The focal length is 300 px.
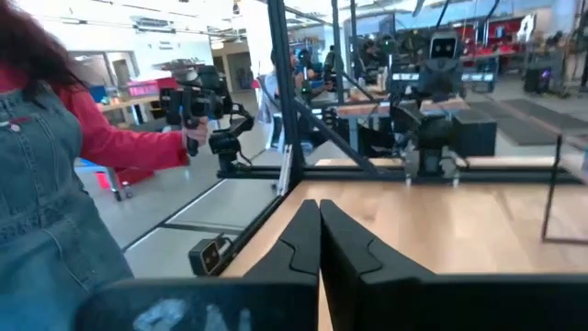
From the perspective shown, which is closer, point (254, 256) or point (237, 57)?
point (254, 256)

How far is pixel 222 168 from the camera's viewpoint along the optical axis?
0.98m

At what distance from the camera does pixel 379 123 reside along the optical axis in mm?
2556

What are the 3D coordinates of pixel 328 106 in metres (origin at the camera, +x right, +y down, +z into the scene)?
(0.281, -0.459, 2.363)

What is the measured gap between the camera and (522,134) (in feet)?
10.96

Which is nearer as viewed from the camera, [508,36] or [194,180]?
[194,180]

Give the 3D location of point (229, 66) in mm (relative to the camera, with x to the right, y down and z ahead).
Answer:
(-1053, -1603, 4887)

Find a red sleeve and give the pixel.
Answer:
[109, 138]

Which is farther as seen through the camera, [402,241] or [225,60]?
[225,60]

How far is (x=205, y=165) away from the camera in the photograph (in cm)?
428.4

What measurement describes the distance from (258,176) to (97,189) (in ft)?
11.76

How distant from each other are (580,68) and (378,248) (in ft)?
21.04

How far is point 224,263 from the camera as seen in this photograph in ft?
1.75

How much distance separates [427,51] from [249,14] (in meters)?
4.61

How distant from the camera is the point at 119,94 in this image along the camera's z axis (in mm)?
3322

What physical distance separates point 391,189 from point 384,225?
17.4 cm

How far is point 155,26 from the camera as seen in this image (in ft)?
16.06

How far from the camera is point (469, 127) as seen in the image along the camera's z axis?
2295mm
